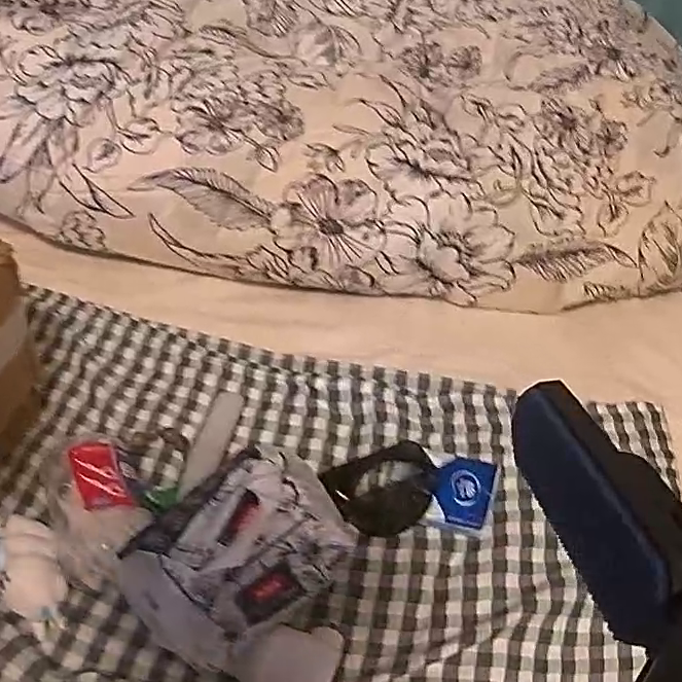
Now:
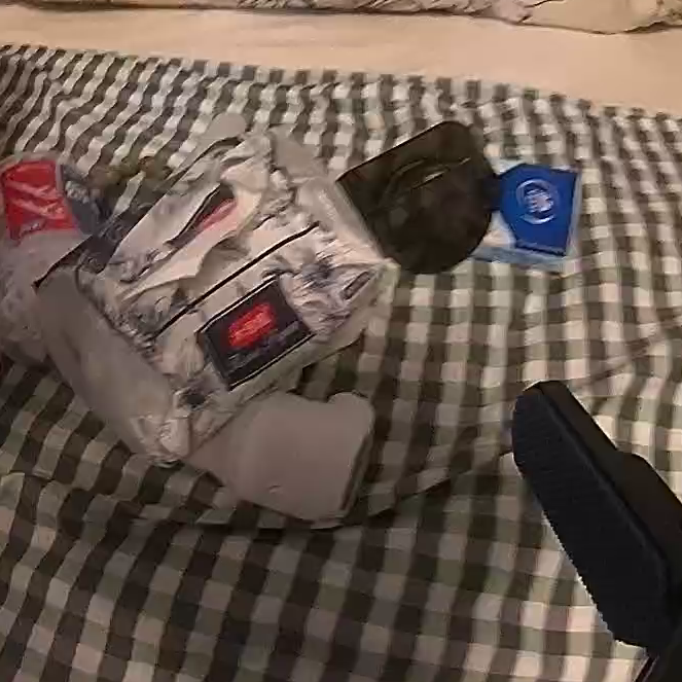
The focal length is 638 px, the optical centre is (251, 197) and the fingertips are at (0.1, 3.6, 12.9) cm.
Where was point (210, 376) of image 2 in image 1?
[241, 620]
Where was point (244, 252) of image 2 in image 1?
[264, 540]
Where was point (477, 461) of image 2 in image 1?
[411, 667]
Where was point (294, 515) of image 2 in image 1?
out of view
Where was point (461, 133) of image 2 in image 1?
[413, 444]
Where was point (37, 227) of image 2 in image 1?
[107, 503]
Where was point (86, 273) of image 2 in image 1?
[166, 559]
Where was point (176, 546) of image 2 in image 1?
out of view
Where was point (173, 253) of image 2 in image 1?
[225, 549]
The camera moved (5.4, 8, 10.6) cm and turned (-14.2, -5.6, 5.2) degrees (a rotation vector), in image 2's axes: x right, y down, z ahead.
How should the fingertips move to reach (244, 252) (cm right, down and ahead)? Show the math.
In image 1: (264, 540)
Lens distortion: too large to triangulate
Estimated depth ≈ 22.7 cm
Right of the camera = (x - centre x) · depth / focal length = (244 - 251) · 22.7 / 638 = -0.2 cm
Down from the camera = (y - centre y) · depth / focal length = (252 - 197) · 22.7 / 638 = 2.0 cm
Offset = (right, down, depth) - fingertips = (-0.2, 2.0, 22.7) - (0.1, 3.6, 12.9) = (-0.3, -1.6, 9.8) cm
Between the fingers? no
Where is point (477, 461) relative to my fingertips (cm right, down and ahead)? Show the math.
In image 1: (411, 667)
Lens distortion: too large to triangulate
Estimated depth ≈ 21.7 cm
Right of the camera ≈ 8.6 cm
Down from the camera ≈ 10.1 cm
Offset = (right, down, depth) - fingertips = (8.6, 10.1, 21.7) - (0.1, 3.6, 12.9) = (8.5, 6.5, 8.8) cm
Between the fingers? no
